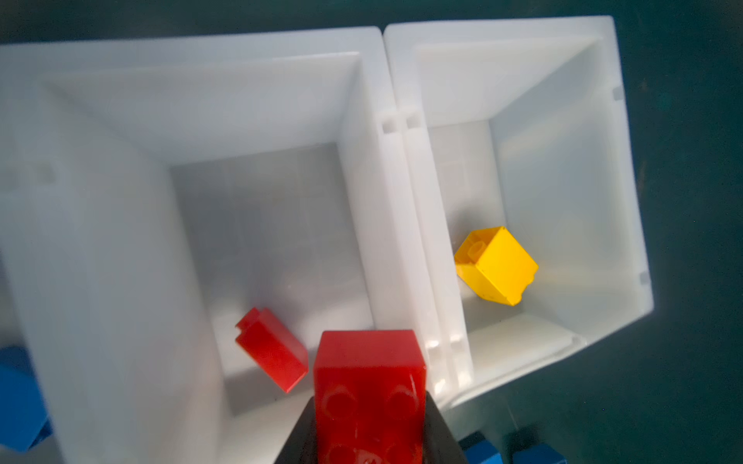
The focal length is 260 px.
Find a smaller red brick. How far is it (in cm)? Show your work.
Position in the image: (271, 353)
Opposite edges: (244, 316), (303, 378)
Apparent size = √((303 − 244)² + (378 − 316)²) = 86 px
Physical size ≈ 4.5 cm
Depth = focal length × physical size ÷ apparent size = 260 × 4.5 ÷ 86 = 13.6 cm
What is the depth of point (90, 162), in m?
0.091
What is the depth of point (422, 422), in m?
0.076
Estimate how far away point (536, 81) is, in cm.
15.4
